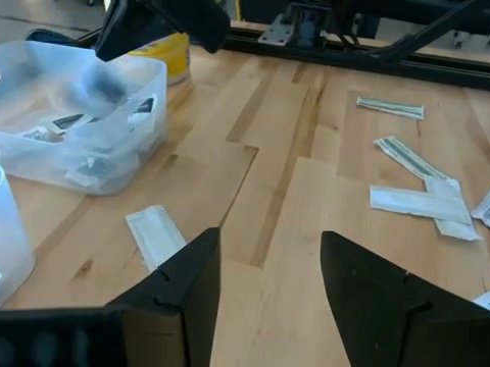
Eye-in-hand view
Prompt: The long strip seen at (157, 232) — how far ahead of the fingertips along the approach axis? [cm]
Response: 15.0

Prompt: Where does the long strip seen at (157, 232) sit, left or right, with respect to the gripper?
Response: left

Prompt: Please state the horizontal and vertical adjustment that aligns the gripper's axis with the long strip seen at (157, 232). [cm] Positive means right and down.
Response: (-8.4, 7.6)

